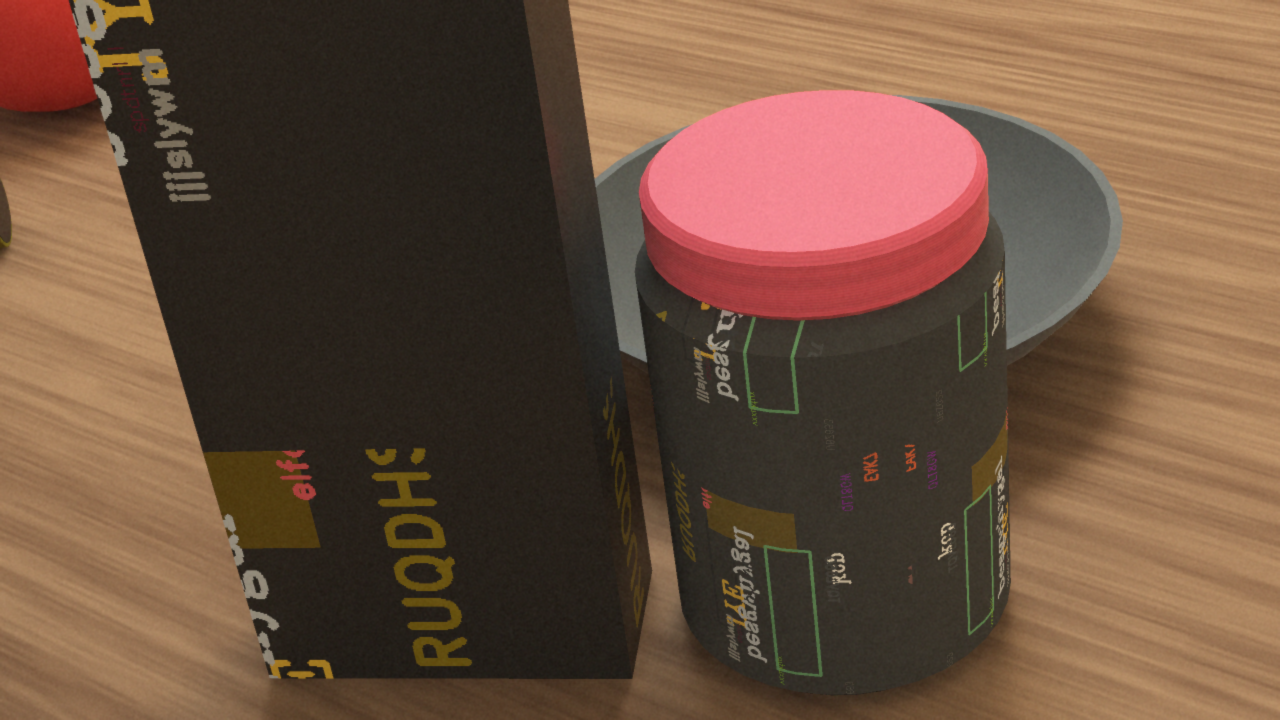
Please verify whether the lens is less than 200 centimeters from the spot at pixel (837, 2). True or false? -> True
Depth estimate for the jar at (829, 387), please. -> About 37.8 centimeters from the camera.
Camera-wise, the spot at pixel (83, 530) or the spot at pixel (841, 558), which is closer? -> Should be the spot at pixel (841, 558).
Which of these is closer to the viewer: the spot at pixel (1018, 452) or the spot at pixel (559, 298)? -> That would be the spot at pixel (559, 298).
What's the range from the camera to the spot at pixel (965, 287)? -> 38.4 centimeters, roughly.
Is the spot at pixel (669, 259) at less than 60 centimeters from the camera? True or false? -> True
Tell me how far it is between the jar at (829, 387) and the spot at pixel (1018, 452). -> Approximately 12.9 centimeters.
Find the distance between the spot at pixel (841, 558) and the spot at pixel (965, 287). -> Somewhere around 6.0 centimeters.
